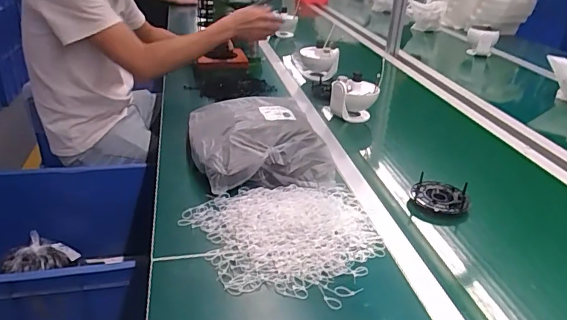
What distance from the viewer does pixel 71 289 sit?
2.870 feet

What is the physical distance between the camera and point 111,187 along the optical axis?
120.7 centimetres

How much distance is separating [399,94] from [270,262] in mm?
1212

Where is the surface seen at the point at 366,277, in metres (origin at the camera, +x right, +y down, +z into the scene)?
(0.115, 0.162, 0.629)

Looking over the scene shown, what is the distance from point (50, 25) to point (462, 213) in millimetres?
1020

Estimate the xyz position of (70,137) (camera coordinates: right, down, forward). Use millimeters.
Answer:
(-604, -62, 1286)

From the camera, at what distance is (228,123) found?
88.8 cm

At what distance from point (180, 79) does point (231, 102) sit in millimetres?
320

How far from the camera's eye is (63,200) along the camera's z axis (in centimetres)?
119.4

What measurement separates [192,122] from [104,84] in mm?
478

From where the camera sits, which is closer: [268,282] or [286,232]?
[268,282]

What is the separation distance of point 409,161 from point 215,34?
851 mm

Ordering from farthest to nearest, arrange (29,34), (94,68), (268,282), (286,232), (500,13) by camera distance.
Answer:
(500,13)
(94,68)
(29,34)
(286,232)
(268,282)

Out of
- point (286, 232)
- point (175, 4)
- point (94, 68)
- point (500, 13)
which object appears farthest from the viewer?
point (175, 4)

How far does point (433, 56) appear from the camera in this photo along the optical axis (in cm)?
233.7

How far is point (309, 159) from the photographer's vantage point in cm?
84.5

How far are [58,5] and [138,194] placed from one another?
0.51 metres

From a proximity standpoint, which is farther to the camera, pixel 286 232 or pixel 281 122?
pixel 281 122

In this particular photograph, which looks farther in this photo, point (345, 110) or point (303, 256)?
point (345, 110)

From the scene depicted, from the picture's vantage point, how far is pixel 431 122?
155.4cm

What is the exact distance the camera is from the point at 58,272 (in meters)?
0.85

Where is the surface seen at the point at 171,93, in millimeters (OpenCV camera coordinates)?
(-308, -181, 1247)

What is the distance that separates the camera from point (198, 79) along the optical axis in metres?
1.27
